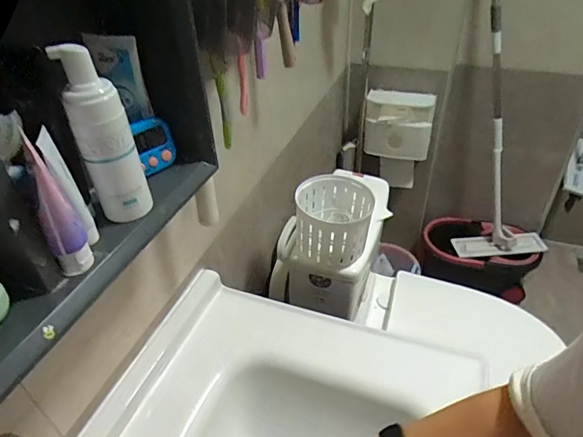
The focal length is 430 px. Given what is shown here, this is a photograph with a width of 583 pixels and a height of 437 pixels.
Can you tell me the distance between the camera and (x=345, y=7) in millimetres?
1138

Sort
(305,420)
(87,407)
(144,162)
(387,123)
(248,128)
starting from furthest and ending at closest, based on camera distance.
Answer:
1. (387,123)
2. (248,128)
3. (305,420)
4. (87,407)
5. (144,162)

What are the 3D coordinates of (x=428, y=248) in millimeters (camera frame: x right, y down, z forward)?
(540, 119, 1696)

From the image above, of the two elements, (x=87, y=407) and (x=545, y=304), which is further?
(x=545, y=304)

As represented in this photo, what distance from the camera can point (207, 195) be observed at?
603mm

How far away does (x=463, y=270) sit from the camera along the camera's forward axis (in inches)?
67.55

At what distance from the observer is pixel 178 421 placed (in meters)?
0.73

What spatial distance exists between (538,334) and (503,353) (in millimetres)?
109

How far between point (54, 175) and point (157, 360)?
1.601ft

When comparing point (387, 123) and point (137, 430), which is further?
point (387, 123)

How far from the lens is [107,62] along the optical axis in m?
0.43

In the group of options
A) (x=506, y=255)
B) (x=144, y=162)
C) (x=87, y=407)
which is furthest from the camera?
(x=506, y=255)

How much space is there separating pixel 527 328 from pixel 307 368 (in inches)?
32.44

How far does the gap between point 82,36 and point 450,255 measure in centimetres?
158.7

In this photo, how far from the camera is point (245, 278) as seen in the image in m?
1.01

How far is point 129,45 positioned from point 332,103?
1.06 metres

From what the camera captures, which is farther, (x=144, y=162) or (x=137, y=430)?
(x=137, y=430)

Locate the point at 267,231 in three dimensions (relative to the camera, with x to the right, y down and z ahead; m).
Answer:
(-0.060, 0.032, 1.074)

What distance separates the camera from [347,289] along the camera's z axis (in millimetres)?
929

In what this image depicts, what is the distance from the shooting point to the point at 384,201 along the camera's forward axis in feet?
3.91

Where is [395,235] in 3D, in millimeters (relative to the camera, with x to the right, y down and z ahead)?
(433, 69, 1805)

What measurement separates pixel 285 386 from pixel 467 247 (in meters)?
1.26

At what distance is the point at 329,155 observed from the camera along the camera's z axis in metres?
1.50
